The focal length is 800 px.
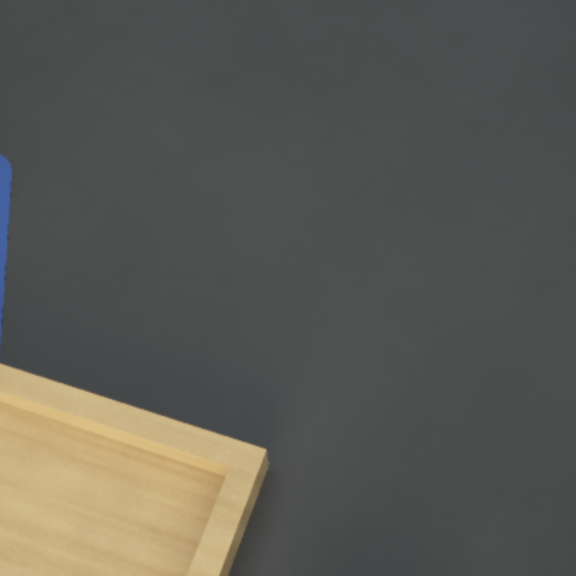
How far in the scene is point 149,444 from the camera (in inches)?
8.75

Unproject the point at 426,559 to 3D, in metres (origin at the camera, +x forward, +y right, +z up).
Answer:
(0.213, 0.037, -0.072)

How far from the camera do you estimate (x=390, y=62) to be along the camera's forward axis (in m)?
0.314

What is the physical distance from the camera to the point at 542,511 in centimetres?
21.9

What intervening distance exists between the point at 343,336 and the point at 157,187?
0.088 metres

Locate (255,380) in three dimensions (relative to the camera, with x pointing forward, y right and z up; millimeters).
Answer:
(242, -10, -28)

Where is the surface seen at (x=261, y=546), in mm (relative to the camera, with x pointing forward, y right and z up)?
(216, -7, -70)

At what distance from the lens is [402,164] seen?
0.286 meters

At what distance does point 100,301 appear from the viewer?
259 millimetres

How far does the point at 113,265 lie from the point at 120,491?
0.079 metres

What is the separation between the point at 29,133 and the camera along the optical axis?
0.980 feet

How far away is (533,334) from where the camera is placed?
24.8 cm

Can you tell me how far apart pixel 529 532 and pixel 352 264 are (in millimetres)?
98

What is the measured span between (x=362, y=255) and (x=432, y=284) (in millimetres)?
25

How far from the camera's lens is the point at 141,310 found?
0.257m

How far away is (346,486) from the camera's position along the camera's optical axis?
22.4 cm

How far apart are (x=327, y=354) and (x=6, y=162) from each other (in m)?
0.139
